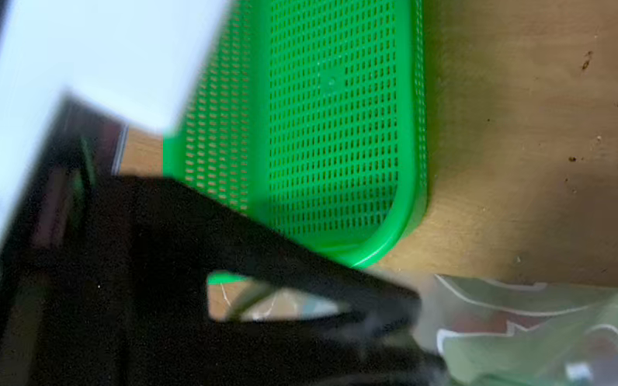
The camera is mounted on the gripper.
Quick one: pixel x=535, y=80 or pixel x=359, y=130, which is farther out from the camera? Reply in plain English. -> For pixel x=359, y=130 versus pixel x=535, y=80, the deeper object is pixel x=359, y=130.
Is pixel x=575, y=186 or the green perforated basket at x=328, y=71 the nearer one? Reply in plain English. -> Comparing pixel x=575, y=186 and the green perforated basket at x=328, y=71, the smaller distance from the camera belongs to pixel x=575, y=186.
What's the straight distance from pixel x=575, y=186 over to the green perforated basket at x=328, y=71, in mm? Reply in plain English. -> The Euclidean distance from pixel x=575, y=186 to the green perforated basket at x=328, y=71 measures 262 mm.
